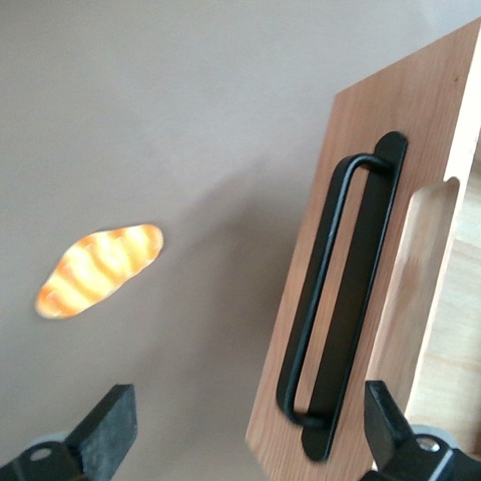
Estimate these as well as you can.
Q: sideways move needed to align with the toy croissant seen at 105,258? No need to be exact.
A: 16 cm left.
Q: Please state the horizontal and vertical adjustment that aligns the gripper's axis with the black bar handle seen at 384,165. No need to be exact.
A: 8 cm right; 9 cm up.
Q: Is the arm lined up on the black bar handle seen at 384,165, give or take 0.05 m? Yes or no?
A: No.
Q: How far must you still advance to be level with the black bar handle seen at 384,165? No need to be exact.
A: Approximately 8 cm.
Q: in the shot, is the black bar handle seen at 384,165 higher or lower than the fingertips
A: Higher.
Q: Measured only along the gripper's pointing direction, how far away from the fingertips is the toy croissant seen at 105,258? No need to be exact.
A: Approximately 24 cm.
